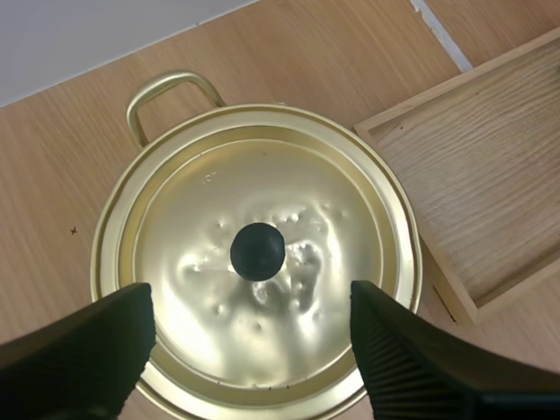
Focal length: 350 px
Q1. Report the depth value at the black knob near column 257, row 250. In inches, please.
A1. 6.2 in.

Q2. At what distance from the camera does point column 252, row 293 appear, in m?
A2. 0.175 m.

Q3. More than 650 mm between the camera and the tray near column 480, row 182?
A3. Nope.

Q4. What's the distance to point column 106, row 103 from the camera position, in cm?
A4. 27.8 cm.

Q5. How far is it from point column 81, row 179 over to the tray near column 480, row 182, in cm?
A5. 30.4 cm.

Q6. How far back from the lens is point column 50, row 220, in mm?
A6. 257 mm.

